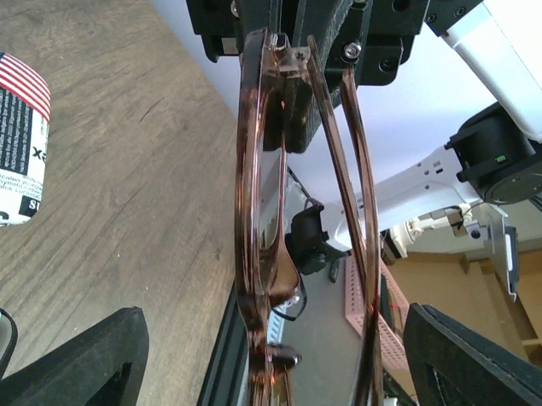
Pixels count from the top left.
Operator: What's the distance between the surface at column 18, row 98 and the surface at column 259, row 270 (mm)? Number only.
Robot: 318
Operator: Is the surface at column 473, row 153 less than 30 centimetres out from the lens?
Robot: no
